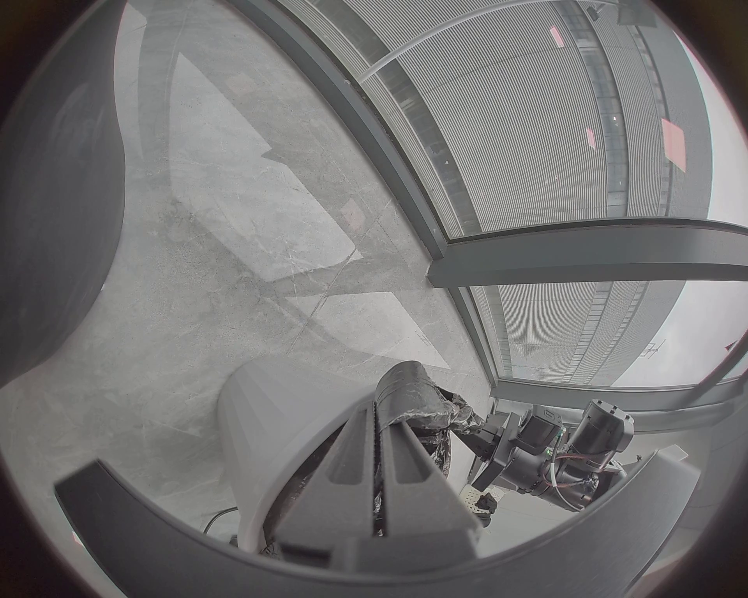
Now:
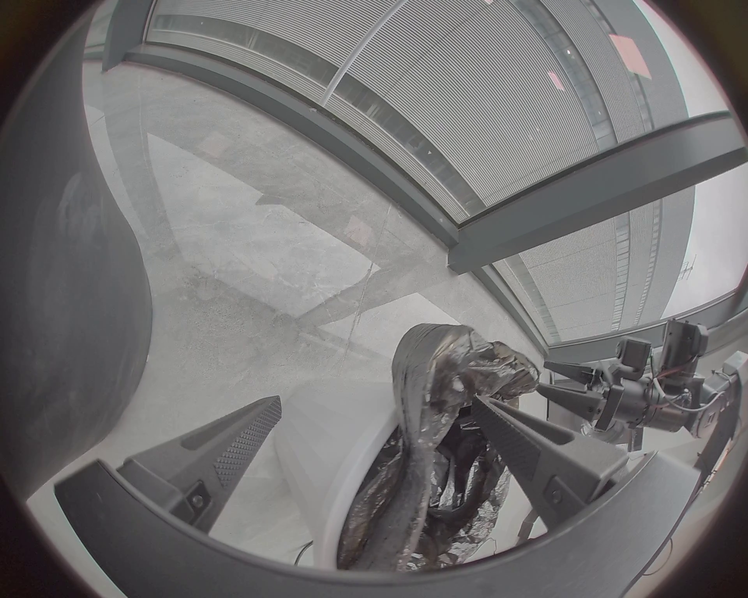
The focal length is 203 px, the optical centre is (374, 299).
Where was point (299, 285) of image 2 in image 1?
[274, 252]
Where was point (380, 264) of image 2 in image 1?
[362, 254]
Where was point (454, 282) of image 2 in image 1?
[428, 293]
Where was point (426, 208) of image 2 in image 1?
[424, 215]
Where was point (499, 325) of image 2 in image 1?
[458, 345]
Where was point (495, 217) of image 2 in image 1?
[487, 244]
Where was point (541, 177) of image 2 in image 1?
[543, 222]
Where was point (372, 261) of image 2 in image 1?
[355, 249]
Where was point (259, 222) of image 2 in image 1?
[253, 177]
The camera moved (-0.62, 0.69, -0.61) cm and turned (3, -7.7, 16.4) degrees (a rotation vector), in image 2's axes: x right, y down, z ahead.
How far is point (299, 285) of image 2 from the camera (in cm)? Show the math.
Same point in image 1: (274, 252)
Lens distortion: too large to triangulate
Estimated depth ≈ 33.3 cm
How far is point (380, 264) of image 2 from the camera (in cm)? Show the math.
Same point in image 1: (362, 254)
Lens distortion: small
Without the rotation = (362, 254) rotated by (-3, 7.7, -16.4) degrees = (378, 266)
Parallax in x = 378 - 380 = -2 px, too small to triangulate
Estimated depth ≈ 46.2 cm
